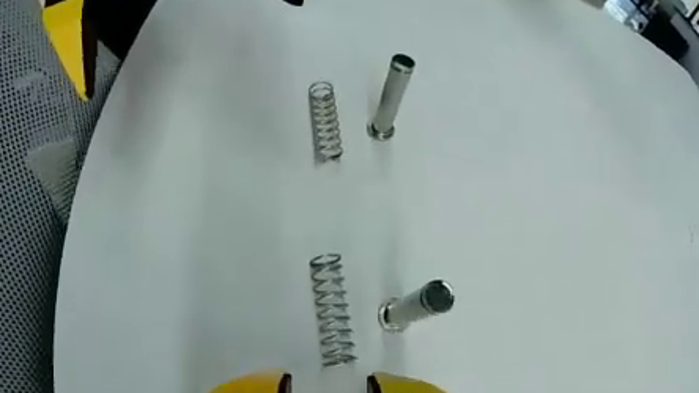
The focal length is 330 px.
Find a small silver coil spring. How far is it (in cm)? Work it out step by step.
Position in the image: (336, 332)
Edges: (323, 255), (339, 364)
Size in pixels = √((339 − 323)² + (364 − 255)²) = 110 px
Real size ≈ 5.3 cm
Depth = focal length × real size ÷ size in pixels = 330 × 5.3 ÷ 110 = 15.9 cm
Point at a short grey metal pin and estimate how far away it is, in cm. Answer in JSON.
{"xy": [402, 65], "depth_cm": 14.6}
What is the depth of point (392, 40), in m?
0.240
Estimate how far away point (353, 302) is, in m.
0.155
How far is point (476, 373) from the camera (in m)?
0.145
